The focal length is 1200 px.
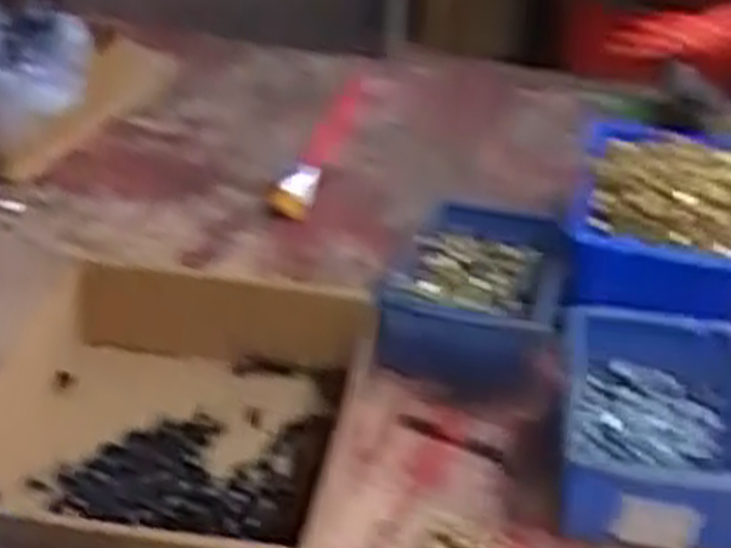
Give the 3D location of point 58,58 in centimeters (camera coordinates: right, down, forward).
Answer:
(-24.3, -17.1, 93.6)

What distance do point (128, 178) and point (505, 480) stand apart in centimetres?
43.3

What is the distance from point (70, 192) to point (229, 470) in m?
0.350

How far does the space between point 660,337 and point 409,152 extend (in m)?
0.363

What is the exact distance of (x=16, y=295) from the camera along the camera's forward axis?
2.430ft

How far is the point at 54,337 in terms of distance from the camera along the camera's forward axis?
690mm

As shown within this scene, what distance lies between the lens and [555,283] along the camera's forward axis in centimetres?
76.0

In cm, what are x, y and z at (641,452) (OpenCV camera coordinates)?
(13.7, 8.9, 60.6)

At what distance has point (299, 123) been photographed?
3.443 ft

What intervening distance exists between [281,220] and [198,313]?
202mm

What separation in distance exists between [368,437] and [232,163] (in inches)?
14.62

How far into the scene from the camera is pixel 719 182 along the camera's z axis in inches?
30.02

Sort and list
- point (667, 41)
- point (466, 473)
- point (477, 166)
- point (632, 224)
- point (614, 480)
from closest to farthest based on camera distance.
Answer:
point (614, 480), point (466, 473), point (632, 224), point (477, 166), point (667, 41)

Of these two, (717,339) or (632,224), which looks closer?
(717,339)

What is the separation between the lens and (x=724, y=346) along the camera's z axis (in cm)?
65.2

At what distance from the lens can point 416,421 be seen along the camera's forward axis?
0.659m

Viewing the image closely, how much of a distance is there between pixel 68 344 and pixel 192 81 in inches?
19.33

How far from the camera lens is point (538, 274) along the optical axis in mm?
764

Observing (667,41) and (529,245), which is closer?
(529,245)

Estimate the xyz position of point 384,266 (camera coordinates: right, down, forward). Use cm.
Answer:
(1.2, -0.5, 77.0)

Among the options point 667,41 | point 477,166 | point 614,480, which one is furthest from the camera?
point 667,41

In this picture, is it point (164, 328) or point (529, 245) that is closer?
point (164, 328)

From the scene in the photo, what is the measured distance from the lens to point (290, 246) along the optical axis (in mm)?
864
